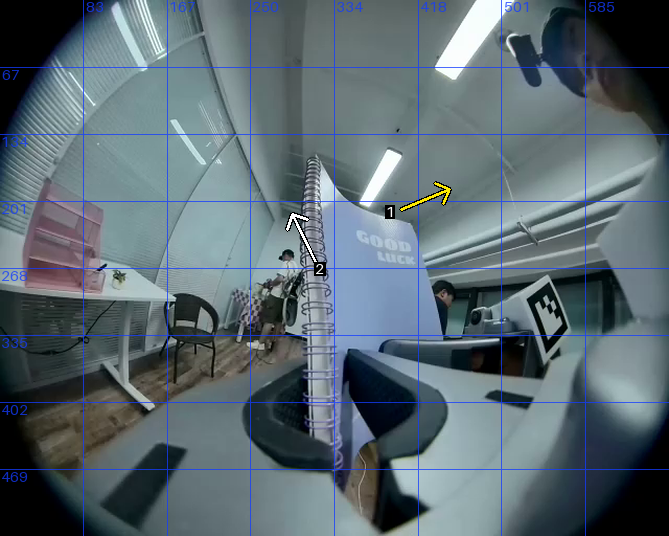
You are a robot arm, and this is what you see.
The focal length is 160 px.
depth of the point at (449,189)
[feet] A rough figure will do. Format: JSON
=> {"value_ft": 7}
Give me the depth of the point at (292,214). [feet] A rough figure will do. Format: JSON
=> {"value_ft": 12}
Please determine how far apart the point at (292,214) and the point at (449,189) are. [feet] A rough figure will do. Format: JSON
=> {"value_ft": 11}
